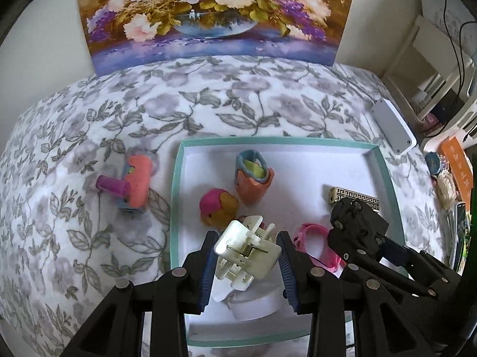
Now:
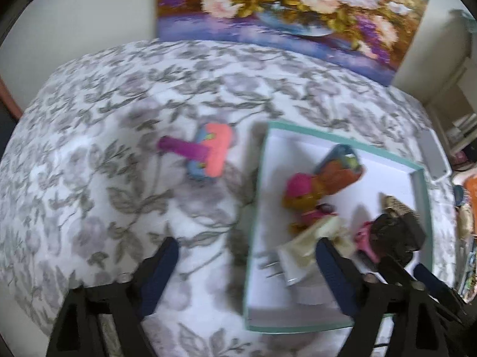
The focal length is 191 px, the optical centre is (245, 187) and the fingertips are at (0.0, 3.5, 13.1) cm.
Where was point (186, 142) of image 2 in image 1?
[114, 179]
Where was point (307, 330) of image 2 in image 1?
[258, 342]
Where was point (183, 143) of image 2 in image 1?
[112, 180]
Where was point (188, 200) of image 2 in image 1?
[124, 232]
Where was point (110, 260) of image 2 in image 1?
[79, 292]
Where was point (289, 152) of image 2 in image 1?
[211, 166]
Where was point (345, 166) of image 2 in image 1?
[247, 175]
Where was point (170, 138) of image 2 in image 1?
[103, 177]
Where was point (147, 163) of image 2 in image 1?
[91, 203]
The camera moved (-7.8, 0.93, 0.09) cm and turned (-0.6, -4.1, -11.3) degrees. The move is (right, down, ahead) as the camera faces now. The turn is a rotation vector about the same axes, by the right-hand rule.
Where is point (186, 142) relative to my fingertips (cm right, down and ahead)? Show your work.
In image 1: (114, 179)
Lens distortion: too large to triangulate
Depth ~ 20.3 cm
Right of the camera ~ -6.7 cm
Down from the camera ~ -5.1 cm
Offset = (right, down, depth) - fingertips = (-6.7, -5.1, 20.3) - (0.0, 3.5, 13.1) = (-6.7, -8.6, 7.2) cm
Would closing now pinch that exact spot? no
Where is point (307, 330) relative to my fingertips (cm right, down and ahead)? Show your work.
In image 1: (258, 342)
Lens distortion: too large to triangulate
Depth ~ 14.0 cm
Right of the camera ~ 6.0 cm
Down from the camera ~ 13.8 cm
Offset = (right, down, depth) - fingertips = (6.0, 13.8, 14.0) - (0.0, 3.5, 13.1) = (6.0, 10.3, 0.9) cm
Would closing now pinch that exact spot? no
